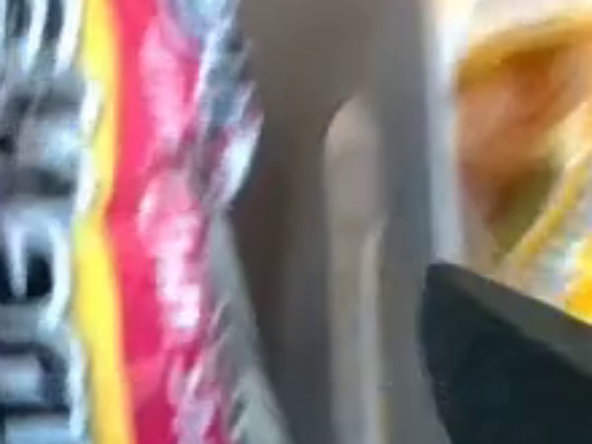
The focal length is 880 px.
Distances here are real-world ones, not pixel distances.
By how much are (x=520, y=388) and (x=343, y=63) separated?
0.11 metres

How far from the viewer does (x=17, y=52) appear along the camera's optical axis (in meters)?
0.09

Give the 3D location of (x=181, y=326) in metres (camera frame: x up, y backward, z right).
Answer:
(-0.010, -0.087, -0.012)

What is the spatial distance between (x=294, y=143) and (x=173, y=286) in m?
0.10

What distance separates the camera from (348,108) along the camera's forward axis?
186mm

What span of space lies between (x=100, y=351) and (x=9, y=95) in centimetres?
2.7

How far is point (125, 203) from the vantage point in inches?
3.32

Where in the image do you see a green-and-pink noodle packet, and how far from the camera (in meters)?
[79,232], 0.083 meters

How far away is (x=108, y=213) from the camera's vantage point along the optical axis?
0.08 metres

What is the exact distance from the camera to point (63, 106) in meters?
0.08

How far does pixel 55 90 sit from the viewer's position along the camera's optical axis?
0.08 metres

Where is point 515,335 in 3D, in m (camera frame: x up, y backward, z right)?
(-0.011, -0.094, 0.021)

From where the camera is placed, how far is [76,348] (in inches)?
3.31

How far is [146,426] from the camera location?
0.09 metres
